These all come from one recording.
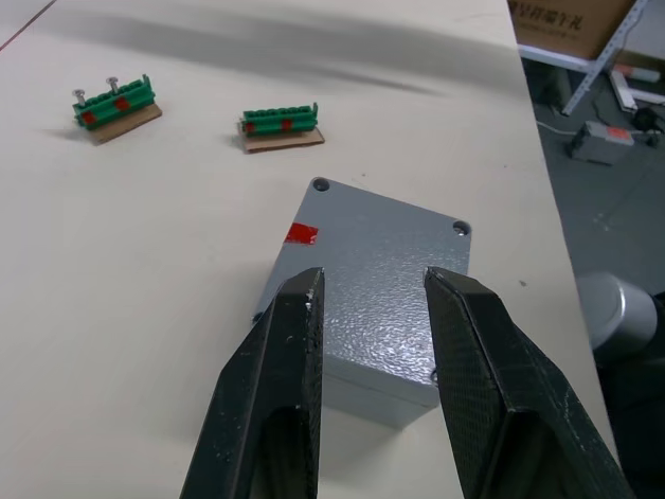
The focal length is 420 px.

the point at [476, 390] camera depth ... 6.6 centimetres
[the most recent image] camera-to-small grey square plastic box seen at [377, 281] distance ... 14.4 centimetres
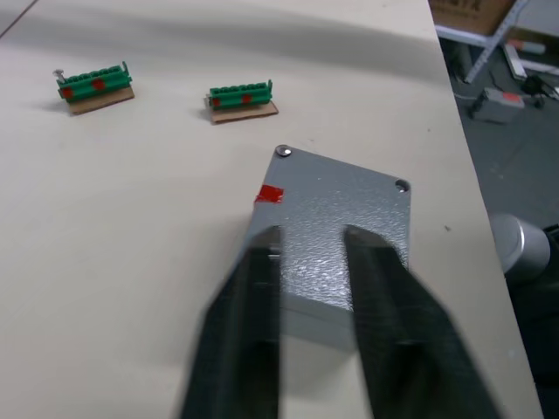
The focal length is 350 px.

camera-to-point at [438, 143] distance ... 25.8 centimetres
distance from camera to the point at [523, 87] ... 144.5 centimetres
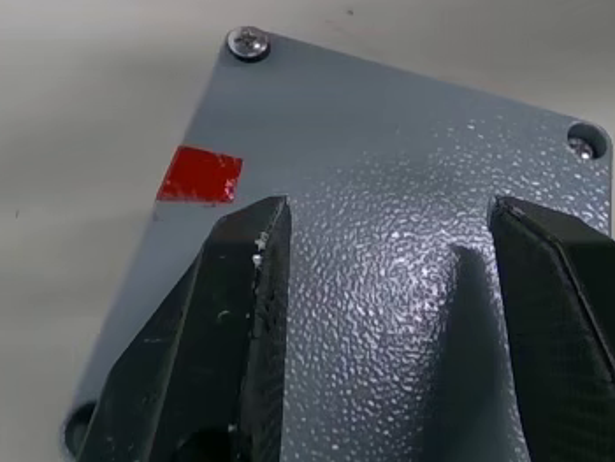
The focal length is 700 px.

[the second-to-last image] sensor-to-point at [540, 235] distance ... 33.1 centimetres
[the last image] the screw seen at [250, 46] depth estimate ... 13.1 centimetres
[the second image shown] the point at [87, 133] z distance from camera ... 21.8 centimetres
